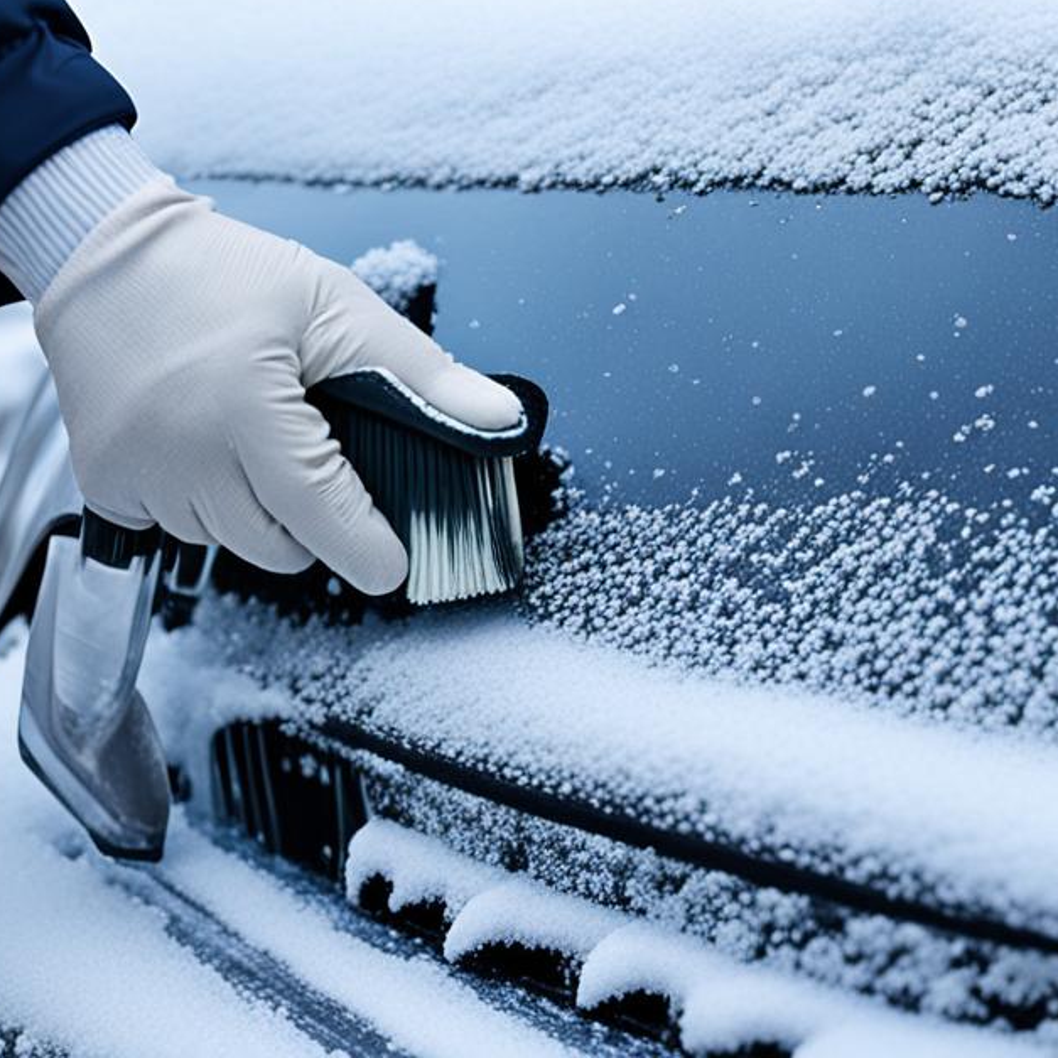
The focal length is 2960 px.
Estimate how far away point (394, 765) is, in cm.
106.1
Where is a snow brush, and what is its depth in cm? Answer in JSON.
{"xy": [437, 480], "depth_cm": 107.4}
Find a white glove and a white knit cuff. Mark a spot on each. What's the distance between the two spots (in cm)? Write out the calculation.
White glove: pixel (230, 387), depth ~ 109.5 cm
White knit cuff: pixel (63, 205), depth ~ 114.9 cm
Gap in the image plane ~ 10.4 cm
Depth gap = 114.9 - 109.5 = 5.4 cm
Distance = sqrt(gap in the image plane**2 + depth gap**2) = sqrt(10.4**2 + 5.4**2) = 11.7 cm
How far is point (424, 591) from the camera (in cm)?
108.5
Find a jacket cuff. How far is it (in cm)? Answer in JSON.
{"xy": [2, 154], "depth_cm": 113.8}
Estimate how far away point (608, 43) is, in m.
1.201
